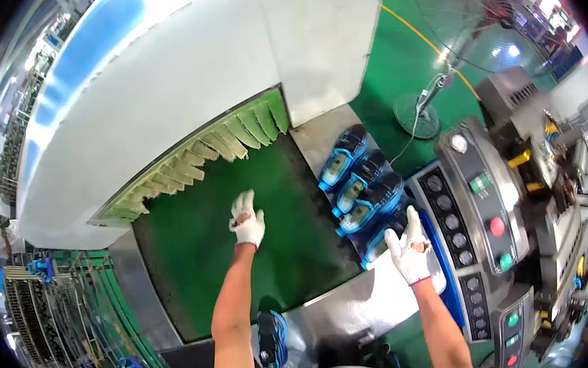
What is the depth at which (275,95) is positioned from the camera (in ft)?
1.732

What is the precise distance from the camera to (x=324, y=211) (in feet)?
2.214

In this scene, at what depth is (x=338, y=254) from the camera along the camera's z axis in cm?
64.3

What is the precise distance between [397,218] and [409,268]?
0.205 meters

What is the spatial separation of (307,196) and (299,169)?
9.3 cm

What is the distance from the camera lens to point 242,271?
444 mm

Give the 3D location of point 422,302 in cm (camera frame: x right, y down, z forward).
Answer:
(27.0, 24.8, 34.4)

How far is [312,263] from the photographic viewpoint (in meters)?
0.642

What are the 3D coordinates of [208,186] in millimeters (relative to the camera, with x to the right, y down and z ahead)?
(-323, 7, 774)

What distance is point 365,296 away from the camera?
2.857ft

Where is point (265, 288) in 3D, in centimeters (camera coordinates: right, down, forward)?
(-10.1, 36.1, 68.1)

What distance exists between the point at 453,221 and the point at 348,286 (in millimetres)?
535

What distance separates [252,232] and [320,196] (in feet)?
0.834

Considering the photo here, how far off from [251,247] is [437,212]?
0.667 metres

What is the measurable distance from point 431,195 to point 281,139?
58.6cm

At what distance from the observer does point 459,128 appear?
16.02 inches

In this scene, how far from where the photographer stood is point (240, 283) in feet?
1.385

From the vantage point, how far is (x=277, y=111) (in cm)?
60.6
